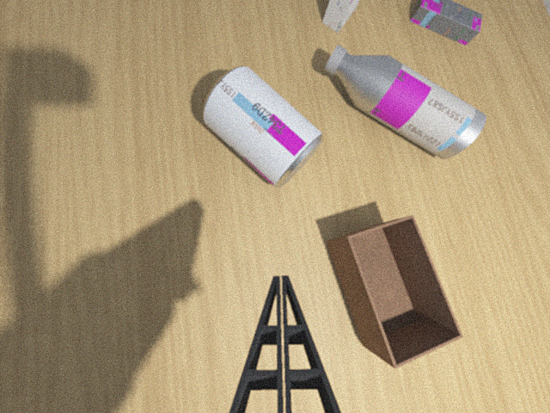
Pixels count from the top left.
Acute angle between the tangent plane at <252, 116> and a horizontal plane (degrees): 22°
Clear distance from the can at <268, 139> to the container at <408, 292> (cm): 7.9 centimeters
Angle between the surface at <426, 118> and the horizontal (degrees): 50°
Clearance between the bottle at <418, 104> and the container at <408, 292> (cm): 10.8 centimeters
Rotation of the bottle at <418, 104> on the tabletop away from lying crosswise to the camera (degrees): 30°
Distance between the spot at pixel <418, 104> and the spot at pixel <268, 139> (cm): 18.1 centimeters
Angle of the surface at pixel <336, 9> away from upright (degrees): 0°
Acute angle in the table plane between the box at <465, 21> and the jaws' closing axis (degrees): 20°
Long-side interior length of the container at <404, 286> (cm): 11.4 centimeters
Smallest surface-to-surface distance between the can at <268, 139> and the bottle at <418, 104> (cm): 7.9 centimeters
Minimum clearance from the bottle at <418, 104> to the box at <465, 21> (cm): 13.7 centimeters
